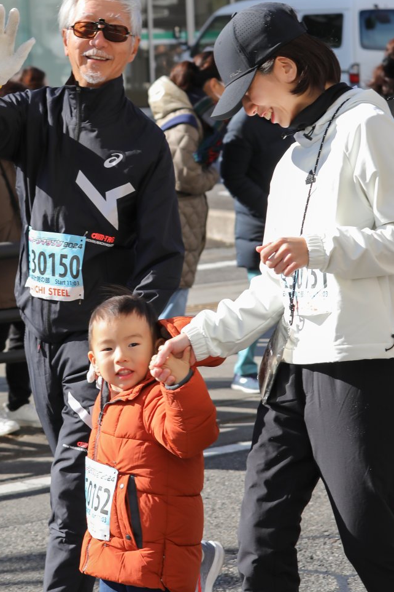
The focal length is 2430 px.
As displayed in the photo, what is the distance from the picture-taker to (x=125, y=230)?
7.45 metres

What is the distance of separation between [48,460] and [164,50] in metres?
45.3

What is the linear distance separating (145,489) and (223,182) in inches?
335

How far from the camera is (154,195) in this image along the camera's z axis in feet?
24.4

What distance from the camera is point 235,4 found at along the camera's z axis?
4298cm

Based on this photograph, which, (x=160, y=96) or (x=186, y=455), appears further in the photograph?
(x=160, y=96)

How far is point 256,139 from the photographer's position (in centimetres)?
1459

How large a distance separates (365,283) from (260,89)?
587mm

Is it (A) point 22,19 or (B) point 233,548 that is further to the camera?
(A) point 22,19

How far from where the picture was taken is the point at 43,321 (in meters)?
7.40

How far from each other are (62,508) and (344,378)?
5.22 ft

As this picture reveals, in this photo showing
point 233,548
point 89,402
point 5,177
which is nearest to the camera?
point 89,402

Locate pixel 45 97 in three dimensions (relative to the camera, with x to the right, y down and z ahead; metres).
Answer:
(-0.47, -0.62, 7.56)

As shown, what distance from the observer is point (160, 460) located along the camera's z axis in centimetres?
630

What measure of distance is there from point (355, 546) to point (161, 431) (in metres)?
0.57

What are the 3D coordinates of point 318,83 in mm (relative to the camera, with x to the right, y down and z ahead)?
(308, -538, 6156)

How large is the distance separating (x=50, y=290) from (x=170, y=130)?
7415mm

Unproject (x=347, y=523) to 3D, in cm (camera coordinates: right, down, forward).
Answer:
(37, 57, 606)

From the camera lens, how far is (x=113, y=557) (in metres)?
6.38

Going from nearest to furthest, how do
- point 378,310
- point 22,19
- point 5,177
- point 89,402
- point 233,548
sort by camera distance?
point 378,310
point 89,402
point 233,548
point 5,177
point 22,19

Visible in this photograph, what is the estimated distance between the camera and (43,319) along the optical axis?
740cm

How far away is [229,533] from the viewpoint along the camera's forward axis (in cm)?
1010

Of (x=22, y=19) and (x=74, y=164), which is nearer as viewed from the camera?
(x=74, y=164)
